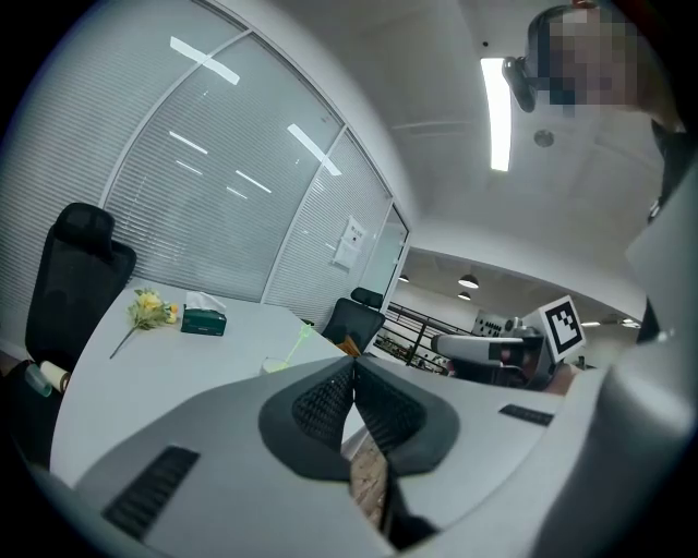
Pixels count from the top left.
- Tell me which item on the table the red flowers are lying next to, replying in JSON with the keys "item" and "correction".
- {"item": "tissue box", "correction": "the flowers are mainly yellow, not red"}
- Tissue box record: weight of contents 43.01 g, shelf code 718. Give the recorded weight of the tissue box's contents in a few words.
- 43.01 g
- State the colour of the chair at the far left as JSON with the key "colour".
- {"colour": "black"}
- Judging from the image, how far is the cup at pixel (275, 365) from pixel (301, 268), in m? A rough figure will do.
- about 1.0 m
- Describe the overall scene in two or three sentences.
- A fisheye view shows an office-like room with a white table, black chairs and glass partitions with blinds. A dark two-jawed gripper reaches in from the bottom, while a tissue box and a spray of flowers rest on the table. A person with a blurred face is partly visible at the upper right, near another device bearing a black-and-white square marker.
